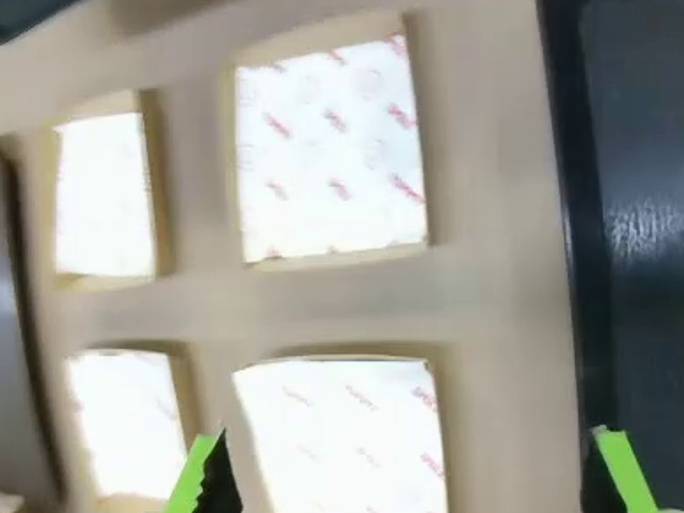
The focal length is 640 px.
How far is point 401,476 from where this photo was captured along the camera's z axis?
0.400m

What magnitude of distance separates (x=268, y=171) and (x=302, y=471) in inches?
8.17

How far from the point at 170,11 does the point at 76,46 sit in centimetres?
11.4

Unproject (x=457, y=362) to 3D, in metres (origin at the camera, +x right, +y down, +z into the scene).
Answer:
(0.069, 0.064, 0.379)

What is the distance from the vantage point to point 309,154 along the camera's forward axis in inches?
16.25

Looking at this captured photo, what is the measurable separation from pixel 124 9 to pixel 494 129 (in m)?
0.326

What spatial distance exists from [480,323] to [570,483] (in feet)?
0.373

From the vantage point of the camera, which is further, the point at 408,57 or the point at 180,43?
the point at 180,43

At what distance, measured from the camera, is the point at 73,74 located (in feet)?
1.699

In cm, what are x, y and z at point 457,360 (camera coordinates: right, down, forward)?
(6.9, 6.3, 37.9)

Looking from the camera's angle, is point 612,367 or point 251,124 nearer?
point 612,367

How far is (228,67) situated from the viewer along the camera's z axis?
1.441 feet

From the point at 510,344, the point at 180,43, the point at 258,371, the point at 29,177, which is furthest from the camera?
the point at 29,177

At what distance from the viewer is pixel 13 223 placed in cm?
56.5

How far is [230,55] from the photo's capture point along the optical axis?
1.437 feet

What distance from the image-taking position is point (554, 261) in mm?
347

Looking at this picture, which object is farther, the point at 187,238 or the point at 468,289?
the point at 187,238

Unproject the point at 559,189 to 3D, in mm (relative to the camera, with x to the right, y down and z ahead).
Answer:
(112, -35, 315)

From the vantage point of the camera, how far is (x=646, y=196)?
0.315 m

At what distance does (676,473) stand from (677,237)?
13.6 cm

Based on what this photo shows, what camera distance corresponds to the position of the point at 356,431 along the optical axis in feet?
1.350

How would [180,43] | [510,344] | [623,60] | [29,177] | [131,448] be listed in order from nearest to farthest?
[623,60] → [510,344] → [180,43] → [131,448] → [29,177]

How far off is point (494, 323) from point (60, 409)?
0.423 metres
